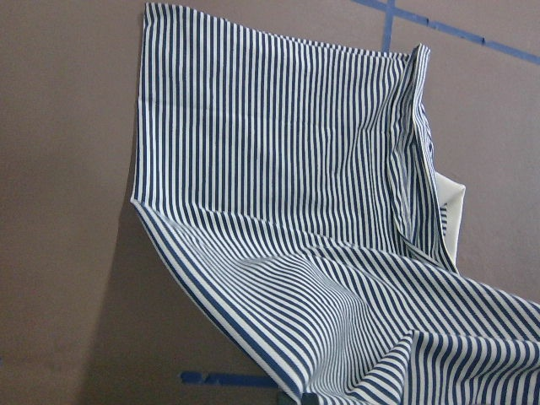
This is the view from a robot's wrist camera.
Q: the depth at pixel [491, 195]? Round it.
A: approximately 0.46 m
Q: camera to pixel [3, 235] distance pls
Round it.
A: approximately 0.32 m
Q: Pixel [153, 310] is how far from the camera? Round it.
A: approximately 0.35 m
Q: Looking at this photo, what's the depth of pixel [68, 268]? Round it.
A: approximately 0.34 m
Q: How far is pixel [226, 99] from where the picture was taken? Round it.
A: approximately 0.37 m
